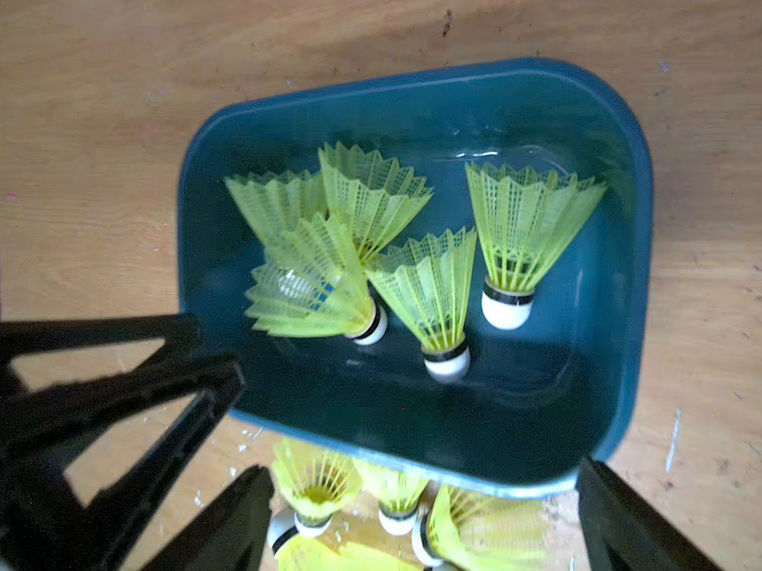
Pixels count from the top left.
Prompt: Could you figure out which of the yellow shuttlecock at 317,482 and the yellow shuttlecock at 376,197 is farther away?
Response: the yellow shuttlecock at 317,482

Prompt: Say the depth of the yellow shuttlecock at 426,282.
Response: 17.3 cm

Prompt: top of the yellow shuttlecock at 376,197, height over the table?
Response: 4.9 cm

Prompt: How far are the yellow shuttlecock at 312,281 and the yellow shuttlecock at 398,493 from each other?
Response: 12.3 cm

